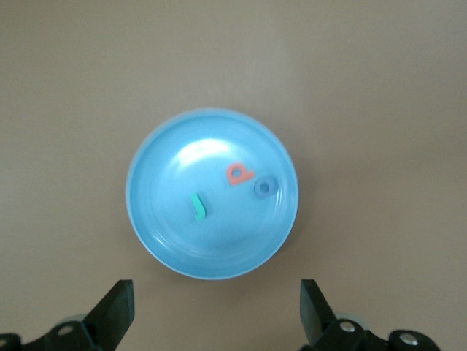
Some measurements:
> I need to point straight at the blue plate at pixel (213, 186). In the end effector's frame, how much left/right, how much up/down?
1.7 centimeters to the left / 3.7 centimeters up
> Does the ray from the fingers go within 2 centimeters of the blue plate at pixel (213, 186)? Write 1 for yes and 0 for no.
0
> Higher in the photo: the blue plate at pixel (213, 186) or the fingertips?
the blue plate at pixel (213, 186)
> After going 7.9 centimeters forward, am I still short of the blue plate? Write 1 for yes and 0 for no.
1
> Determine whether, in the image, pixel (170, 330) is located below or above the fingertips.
below
